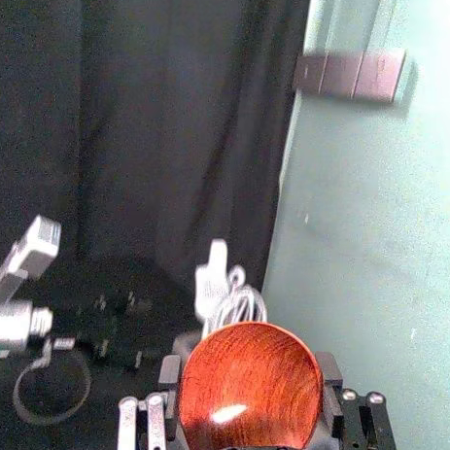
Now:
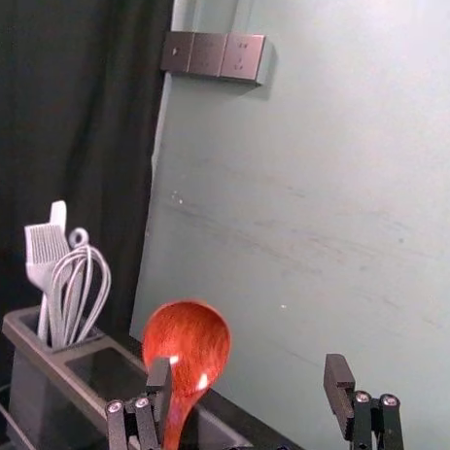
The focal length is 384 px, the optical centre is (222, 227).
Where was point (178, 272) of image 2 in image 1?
[301, 287]
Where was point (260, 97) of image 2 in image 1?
[397, 116]
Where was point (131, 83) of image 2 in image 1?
[263, 105]
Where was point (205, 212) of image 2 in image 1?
[332, 230]
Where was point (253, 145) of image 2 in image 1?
[386, 165]
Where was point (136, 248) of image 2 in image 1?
[262, 261]
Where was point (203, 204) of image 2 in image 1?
[330, 222]
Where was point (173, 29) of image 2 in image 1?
[305, 49]
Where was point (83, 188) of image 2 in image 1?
[215, 204]
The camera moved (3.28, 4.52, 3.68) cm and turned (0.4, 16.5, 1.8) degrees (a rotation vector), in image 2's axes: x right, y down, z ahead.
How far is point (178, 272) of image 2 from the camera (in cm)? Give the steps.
In image 1: (301, 287)
Lens distortion: small
Without the rotation = (301, 287) rotated by (-0.4, -16.5, -1.8) degrees = (191, 288)
Parallax in y = 288 − 272 = 16 px
Pixels from centre = 288 − 227 = 61 px
Depth = (focal length × move down − pixels from centre × move ahead) / parallax = (384 × 4.52 − 61 × 3.68) / 16 = (1735.68 − 224.48) / 16 = 1511.2 / 16 = 94.5 cm
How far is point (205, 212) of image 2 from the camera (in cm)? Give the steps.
In image 1: (332, 230)
Lens distortion: small
Without the rotation = (332, 230) rotated by (-0.4, -16.5, -1.8) degrees = (219, 231)
Parallax in y = 231 − 212 = 19 px
Pixels from centre = 231 − 227 = 4 px
Depth = (focal length × move down − pixels from centre × move ahead) / parallax = (384 × 4.52 − 4 × 3.68) / 19 = (1735.68 − 14.72) / 19 = 1720.96 / 19 = 90.6 cm
